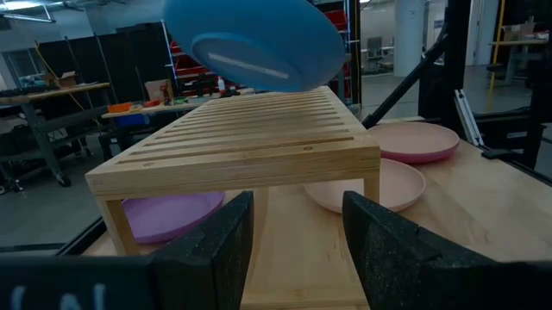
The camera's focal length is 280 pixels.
<question>Which is the closer of the two, the spot at x=406, y=164 or the spot at x=270, y=258? Answer in a sentence.</question>
<answer>The spot at x=270, y=258 is nearer the lens.</answer>
<question>how about the spot at x=55, y=69, is it farther than 700 centimetres from the camera
Return a boolean.</question>
<answer>False</answer>
<question>the depth at the spot at x=512, y=45? No need to be exact. Answer in a sentence.</question>
<answer>Its depth is about 374 centimetres.</answer>
<question>How far are the spot at x=512, y=45 and the spot at x=270, y=258 from each other? No need to be exact. Tell me briefly.</question>
<answer>Just about 493 centimetres.</answer>
